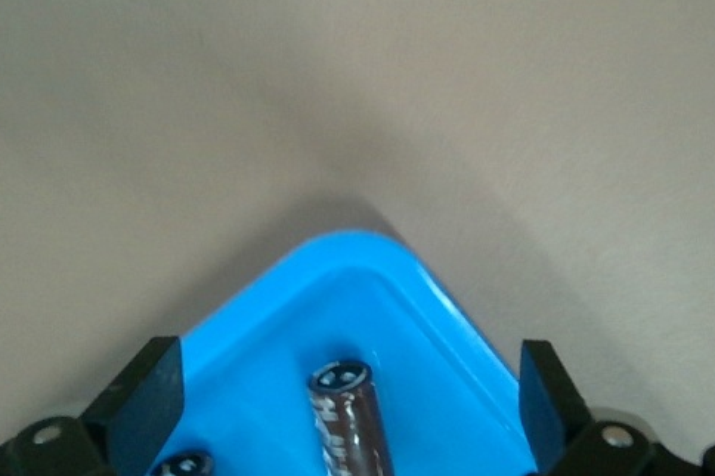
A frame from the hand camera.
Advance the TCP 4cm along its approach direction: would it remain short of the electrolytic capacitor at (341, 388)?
Yep
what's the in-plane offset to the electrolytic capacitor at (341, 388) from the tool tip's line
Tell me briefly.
Roughly 0.9cm left and 4.6cm down.
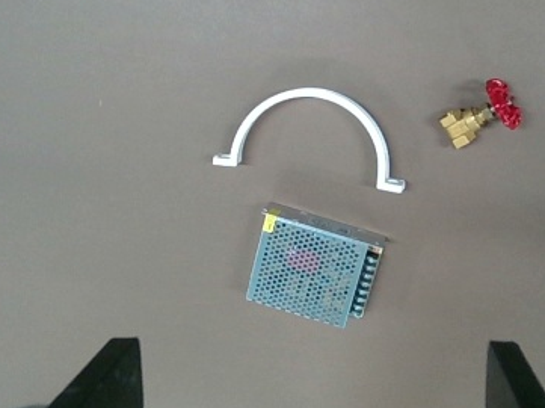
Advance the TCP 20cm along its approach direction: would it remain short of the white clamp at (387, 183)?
Yep
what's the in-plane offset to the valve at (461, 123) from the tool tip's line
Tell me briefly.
Roughly 11.8cm right and 5.4cm up.
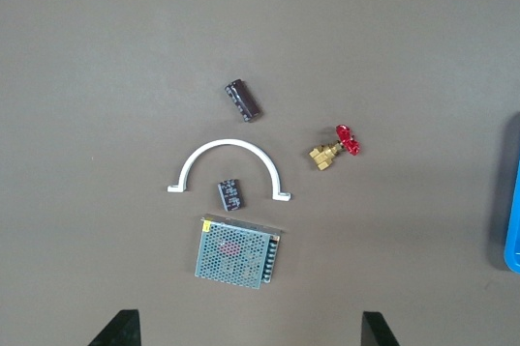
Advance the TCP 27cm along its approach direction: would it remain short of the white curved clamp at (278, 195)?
Yep
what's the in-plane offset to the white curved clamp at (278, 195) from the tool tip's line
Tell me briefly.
Roughly 1.6cm right and 1.6cm up.
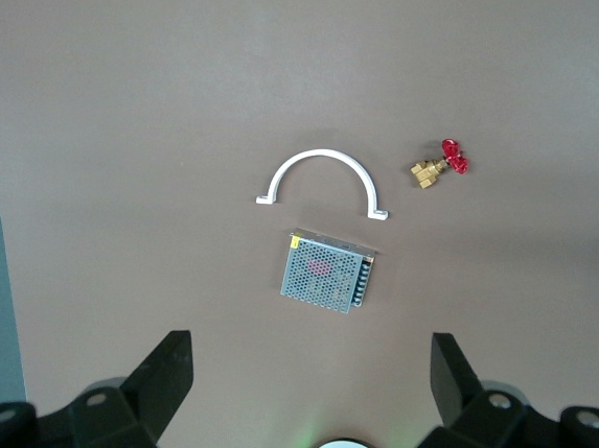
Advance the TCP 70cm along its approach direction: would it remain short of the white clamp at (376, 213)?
Nope
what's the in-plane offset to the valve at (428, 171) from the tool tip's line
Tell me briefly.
Roughly 13.7cm right and 6.9cm up.
